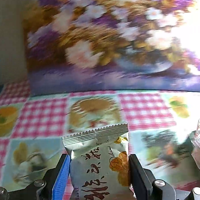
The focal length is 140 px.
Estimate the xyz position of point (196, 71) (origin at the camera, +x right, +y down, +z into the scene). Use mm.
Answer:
(301, -104, 351)

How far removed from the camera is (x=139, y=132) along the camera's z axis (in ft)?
0.831

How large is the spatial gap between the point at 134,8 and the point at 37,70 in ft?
0.962

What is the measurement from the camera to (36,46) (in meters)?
0.303

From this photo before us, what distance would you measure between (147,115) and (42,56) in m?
0.289

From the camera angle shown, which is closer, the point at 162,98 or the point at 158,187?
the point at 158,187

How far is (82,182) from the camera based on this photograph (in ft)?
0.310

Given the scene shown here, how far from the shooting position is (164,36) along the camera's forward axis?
311 millimetres

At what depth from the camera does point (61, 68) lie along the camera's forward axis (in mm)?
331

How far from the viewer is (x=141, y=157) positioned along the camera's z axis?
0.695ft

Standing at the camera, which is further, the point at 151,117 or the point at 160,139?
the point at 151,117

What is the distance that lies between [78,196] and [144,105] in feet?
0.881

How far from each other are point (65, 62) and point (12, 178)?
281 mm

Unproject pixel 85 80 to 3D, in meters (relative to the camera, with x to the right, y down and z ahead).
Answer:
(-0.038, -0.050, 0.349)

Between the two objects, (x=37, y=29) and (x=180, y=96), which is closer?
(x=37, y=29)

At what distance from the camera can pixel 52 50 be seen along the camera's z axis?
31.1 cm

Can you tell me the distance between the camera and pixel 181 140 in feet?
0.770
